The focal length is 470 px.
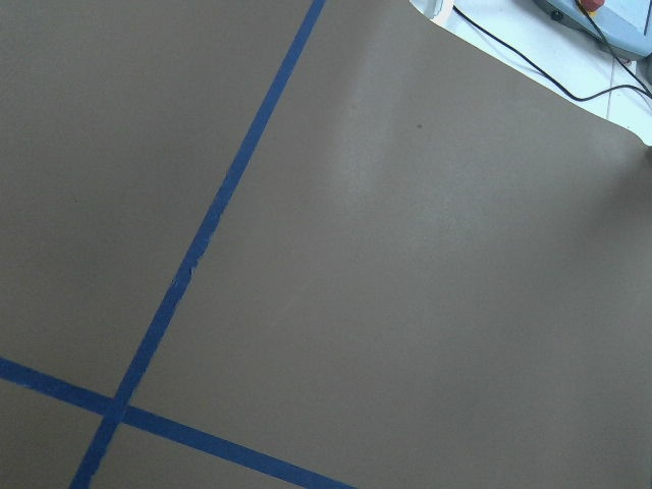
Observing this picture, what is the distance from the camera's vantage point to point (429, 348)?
0.344m

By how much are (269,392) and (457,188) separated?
22.3 cm

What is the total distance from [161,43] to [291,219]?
0.532ft

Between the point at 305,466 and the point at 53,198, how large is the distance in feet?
0.749

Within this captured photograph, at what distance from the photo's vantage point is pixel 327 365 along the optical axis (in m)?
0.317

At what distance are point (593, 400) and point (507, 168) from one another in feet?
0.666

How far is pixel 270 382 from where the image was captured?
303mm

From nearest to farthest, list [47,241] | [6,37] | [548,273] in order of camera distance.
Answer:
[47,241] → [6,37] → [548,273]

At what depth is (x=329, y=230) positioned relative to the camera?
347 millimetres

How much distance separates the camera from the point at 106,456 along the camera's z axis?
264 mm

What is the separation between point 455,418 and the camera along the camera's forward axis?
33.5 centimetres

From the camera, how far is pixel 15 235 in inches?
11.07

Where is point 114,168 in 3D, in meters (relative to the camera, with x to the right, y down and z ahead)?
(-0.139, -0.052, 0.311)

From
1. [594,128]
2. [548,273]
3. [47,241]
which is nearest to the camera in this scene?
[47,241]

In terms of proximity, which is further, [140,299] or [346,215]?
[346,215]

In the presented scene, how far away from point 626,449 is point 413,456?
7.35 inches

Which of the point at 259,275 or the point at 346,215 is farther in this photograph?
the point at 346,215

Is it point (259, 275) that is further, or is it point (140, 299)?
point (259, 275)

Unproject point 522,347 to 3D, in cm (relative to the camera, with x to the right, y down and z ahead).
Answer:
(15.2, 7.8, 36.9)

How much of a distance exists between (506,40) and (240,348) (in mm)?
558

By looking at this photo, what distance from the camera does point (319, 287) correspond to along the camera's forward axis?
33.1cm

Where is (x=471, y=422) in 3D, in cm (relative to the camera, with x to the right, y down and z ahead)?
(10.3, 12.5, 33.7)

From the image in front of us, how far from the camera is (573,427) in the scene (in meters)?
0.362
